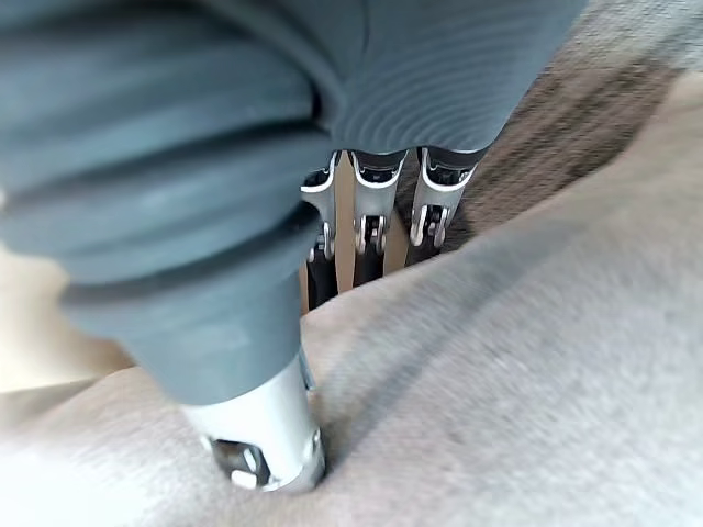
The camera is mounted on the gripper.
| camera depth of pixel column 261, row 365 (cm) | 6.3 |
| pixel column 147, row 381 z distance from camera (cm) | 10.6 |
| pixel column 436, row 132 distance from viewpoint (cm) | 8.1 |
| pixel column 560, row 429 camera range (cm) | 7.1 |
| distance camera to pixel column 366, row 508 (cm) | 7.7 |
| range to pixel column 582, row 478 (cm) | 6.5 |
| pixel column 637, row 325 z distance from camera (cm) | 7.8 |
